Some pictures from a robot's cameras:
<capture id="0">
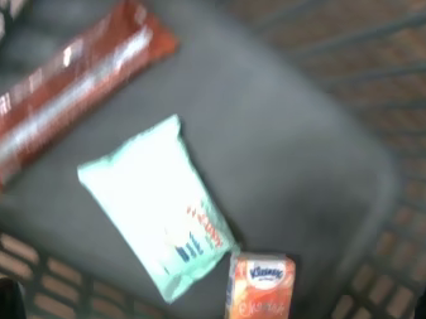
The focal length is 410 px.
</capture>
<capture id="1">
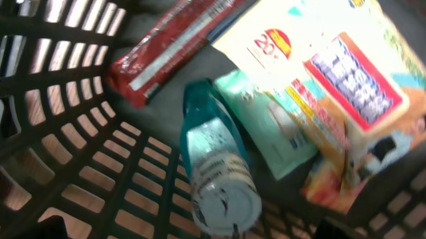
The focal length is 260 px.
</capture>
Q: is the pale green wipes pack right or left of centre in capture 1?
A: Right.
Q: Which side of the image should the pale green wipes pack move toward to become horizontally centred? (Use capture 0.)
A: Right.
